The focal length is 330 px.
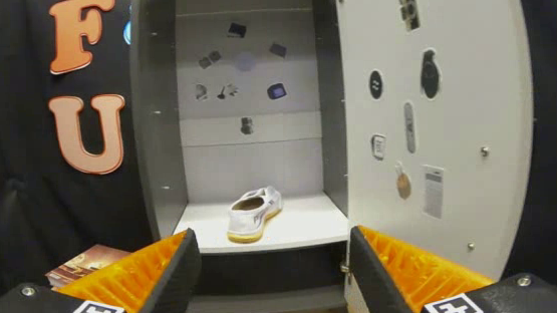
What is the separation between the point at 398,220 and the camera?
404mm

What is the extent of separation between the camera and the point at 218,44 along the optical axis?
0.712 meters

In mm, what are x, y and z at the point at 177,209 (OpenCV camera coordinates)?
(-207, 131, 656)

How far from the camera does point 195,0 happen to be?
0.684 meters

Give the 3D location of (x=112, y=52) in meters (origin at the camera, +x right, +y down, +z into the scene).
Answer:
(-0.458, -0.307, 0.778)

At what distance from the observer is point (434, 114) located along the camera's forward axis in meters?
0.306

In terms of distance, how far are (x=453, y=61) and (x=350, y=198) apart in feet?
1.184

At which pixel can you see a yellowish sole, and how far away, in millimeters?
[246,239], 552 millimeters

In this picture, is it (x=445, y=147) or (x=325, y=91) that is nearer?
(x=445, y=147)

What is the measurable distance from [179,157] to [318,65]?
0.402 metres

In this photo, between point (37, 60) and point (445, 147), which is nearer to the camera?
point (445, 147)

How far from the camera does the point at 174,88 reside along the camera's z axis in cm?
68.8

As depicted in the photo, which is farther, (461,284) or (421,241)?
(421,241)

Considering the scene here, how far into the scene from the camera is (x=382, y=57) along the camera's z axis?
0.384 metres

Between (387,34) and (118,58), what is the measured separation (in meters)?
0.723

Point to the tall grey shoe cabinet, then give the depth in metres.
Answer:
[157, 84], 0.563 metres

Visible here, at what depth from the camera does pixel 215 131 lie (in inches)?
29.30

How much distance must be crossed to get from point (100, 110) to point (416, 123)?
0.798 meters

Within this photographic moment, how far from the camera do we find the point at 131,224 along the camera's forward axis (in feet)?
2.908
